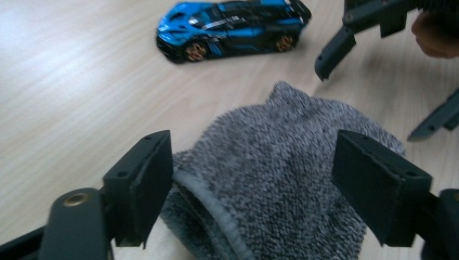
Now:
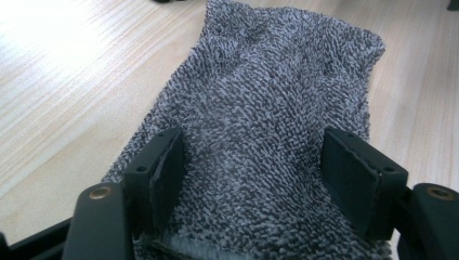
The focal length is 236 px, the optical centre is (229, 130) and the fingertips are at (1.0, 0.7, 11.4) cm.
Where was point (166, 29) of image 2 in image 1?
[181, 86]
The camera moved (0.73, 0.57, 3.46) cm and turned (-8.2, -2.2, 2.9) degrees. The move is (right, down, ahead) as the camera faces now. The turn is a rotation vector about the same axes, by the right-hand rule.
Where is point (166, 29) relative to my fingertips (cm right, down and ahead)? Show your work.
Same point in image 1: (181, 86)
Lens distortion: small
Without the rotation = (181, 86) rotated by (8.2, 2.2, -2.9) degrees = (186, 53)
Shift in y = 53 - 29 = 24 px
Pixels from centre = 53 - 130 = -77 px
Depth = (focal length × move down - pixels from centre × move ahead) / shift = (236 × 0.57 - (-77) × 3.46) / 24 = (134.52 - (-266.42)) / 24 = 400.94 / 24 = 16.7 cm
Right of the camera = (x - centre x) × depth / focal length = (166 - 229) × 16.7 / 236 = -4.5 cm
Down from the camera = (y - centre y) × depth / focal length = (29 - 130) × 16.7 / 236 = -7.1 cm
Offset = (right, down, depth) - fingertips = (-4.5, -7.1, 16.7) - (1.0, 0.7, 11.4) = (-5.5, -7.8, 5.3) cm
Between the fingers? no
